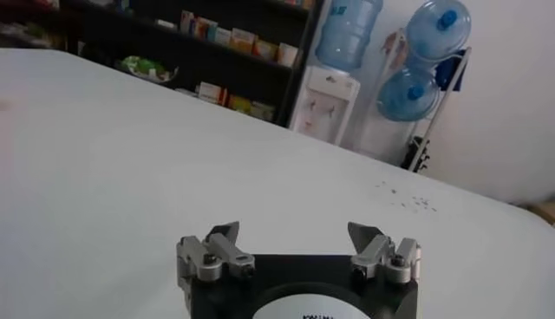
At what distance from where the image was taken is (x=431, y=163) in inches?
73.48

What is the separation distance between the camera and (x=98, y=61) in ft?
6.118

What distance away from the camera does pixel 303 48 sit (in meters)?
1.654

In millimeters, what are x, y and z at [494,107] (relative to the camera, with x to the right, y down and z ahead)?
(1258, -327, 1673)

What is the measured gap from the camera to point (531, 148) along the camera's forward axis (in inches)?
67.37

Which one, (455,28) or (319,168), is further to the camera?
(455,28)

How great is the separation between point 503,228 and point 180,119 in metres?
0.609

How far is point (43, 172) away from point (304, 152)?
1.296 ft

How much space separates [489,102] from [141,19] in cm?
212.9

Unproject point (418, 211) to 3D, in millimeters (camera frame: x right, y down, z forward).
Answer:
(221, 79, 459)

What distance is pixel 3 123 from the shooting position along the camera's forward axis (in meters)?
0.355

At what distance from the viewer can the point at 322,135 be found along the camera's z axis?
1.609 metres

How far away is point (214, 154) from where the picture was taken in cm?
43.9

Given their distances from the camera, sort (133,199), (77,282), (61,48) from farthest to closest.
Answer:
1. (61,48)
2. (133,199)
3. (77,282)

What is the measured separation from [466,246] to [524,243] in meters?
0.149

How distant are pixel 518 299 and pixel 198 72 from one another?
1.977m

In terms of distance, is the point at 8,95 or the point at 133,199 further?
the point at 8,95

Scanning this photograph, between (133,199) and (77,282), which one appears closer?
(77,282)

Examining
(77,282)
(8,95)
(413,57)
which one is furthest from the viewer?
(413,57)

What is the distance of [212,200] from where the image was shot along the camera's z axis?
13.09 inches

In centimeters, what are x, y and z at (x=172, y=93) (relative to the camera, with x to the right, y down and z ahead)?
(-25.3, -16.2, 66.6)

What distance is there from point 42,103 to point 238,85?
5.059 ft

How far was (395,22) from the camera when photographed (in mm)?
1620
